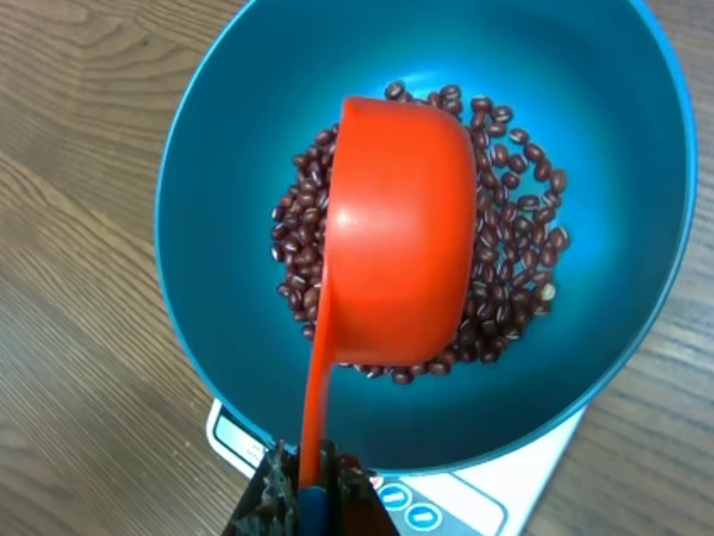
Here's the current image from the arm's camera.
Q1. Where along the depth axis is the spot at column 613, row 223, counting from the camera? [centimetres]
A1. 18.3

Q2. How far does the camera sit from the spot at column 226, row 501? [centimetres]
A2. 29.0

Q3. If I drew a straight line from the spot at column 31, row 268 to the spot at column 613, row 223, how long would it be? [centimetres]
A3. 37.0

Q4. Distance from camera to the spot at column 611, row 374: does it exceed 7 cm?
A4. Yes

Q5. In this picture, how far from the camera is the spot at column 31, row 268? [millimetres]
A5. 377

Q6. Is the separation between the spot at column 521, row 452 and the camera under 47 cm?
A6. Yes

